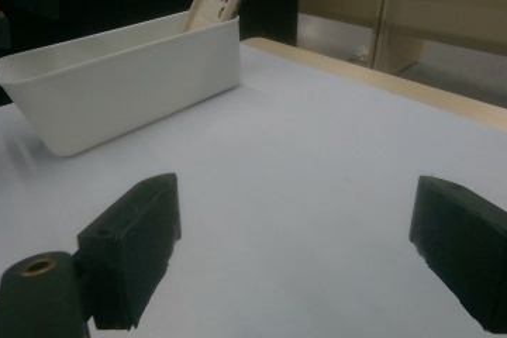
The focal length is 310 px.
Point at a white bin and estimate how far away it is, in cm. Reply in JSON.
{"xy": [90, 86], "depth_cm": 31.7}
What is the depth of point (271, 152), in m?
0.329
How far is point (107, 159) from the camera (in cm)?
33.6
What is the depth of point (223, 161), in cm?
32.3
